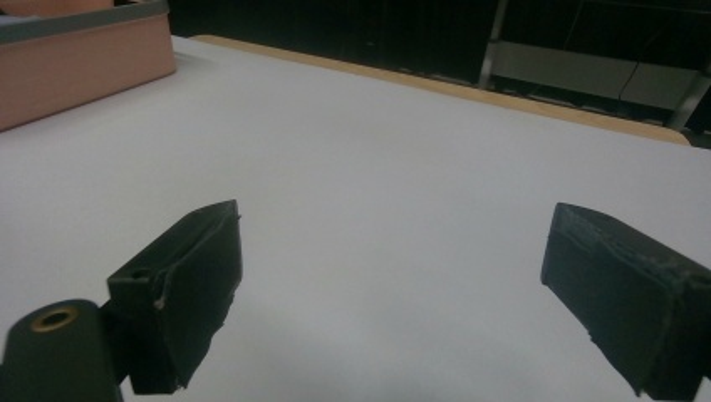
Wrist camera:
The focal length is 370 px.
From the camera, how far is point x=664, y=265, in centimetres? Around 6.0 centimetres.
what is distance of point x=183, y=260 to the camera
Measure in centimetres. Close to 6.6 centimetres.
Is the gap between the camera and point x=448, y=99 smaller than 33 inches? yes
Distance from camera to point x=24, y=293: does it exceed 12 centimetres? yes
